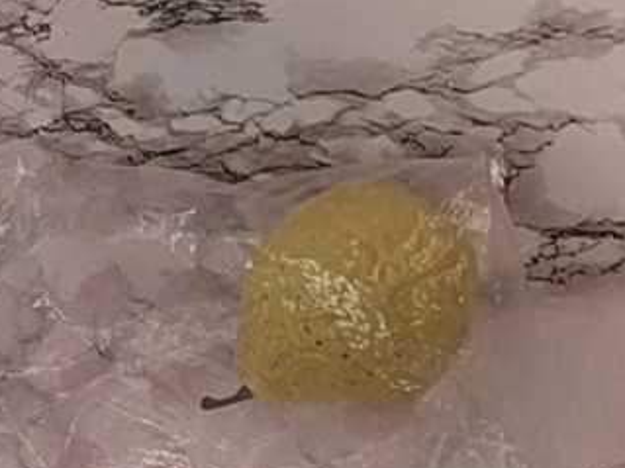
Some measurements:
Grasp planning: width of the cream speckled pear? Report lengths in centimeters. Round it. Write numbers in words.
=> Seven centimetres.
